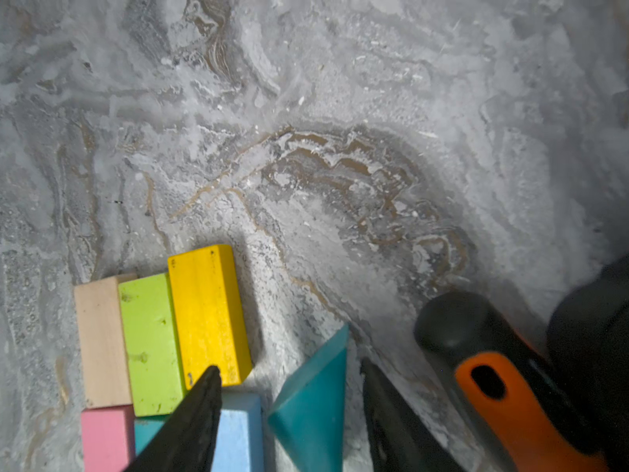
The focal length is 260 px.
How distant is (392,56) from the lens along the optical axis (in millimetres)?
121

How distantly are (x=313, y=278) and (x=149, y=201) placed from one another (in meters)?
0.097

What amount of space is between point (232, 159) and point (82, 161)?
96 millimetres

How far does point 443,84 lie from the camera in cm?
11.8

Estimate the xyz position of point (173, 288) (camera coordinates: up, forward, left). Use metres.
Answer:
(-0.023, 0.120, 0.067)

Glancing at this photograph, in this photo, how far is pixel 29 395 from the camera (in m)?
0.145

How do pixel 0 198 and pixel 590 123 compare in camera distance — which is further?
pixel 0 198

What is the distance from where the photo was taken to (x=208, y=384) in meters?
0.082

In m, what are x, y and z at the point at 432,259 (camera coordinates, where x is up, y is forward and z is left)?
(-0.009, 0.117, -0.049)

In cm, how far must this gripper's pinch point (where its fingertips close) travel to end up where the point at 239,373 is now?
3.3

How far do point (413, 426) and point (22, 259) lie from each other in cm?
22.2

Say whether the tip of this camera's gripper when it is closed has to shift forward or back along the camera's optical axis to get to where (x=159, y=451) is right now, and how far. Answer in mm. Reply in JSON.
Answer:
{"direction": "back", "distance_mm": 37}

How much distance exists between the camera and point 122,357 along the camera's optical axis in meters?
0.123

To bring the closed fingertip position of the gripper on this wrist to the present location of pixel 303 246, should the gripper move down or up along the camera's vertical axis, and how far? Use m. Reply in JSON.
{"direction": "up", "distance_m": 0.045}

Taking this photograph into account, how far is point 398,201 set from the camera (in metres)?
0.119

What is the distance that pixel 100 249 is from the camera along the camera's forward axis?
0.140 metres

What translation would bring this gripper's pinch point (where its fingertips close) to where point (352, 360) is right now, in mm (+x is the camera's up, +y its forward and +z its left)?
(-3, 24, -24)

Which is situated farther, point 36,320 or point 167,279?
point 36,320

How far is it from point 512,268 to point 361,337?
66 mm

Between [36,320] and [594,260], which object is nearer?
[594,260]

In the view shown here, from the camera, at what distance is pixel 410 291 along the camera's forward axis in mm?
117

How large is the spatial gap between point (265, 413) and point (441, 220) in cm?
11.5

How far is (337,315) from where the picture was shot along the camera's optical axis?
0.399 ft

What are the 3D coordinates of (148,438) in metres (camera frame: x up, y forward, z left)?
(-0.089, 0.120, 0.079)

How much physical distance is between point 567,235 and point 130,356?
19.5 centimetres
